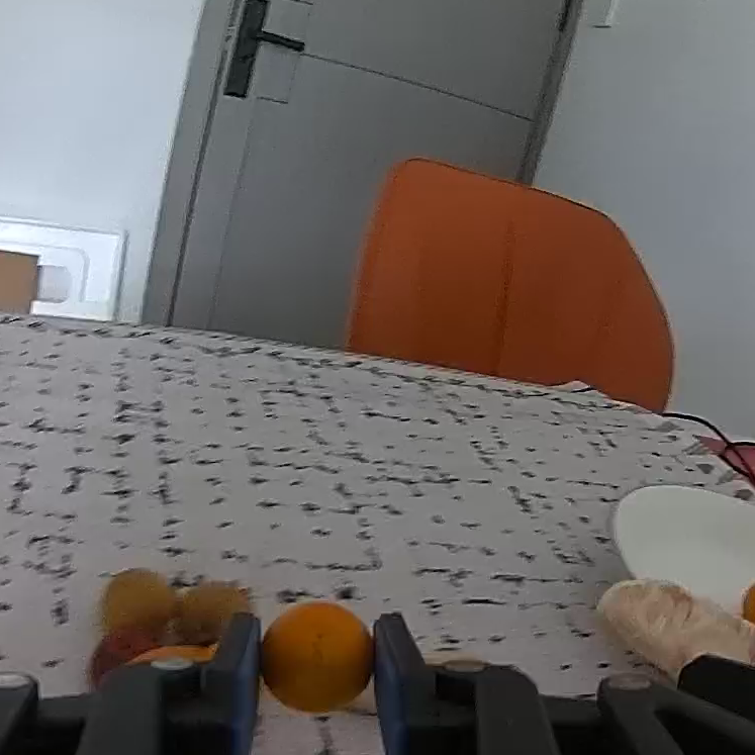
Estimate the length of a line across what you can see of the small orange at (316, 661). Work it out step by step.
True span ≈ 2.1 cm
Opposite edges: (316, 601), (316, 713)
Apparent span = 713 − 601 = 112 px
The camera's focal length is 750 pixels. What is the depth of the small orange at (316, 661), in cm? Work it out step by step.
Depth = focal length × true span / apparent span = 750 × 2.1 / 112 = 14.1 cm
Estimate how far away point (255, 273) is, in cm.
175.0
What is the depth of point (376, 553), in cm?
33.5
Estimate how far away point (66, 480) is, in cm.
32.8
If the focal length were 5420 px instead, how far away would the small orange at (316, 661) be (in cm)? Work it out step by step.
Depth = focal length × true span / apparent span = 5420 × 2.1 / 112 = 101.6 cm
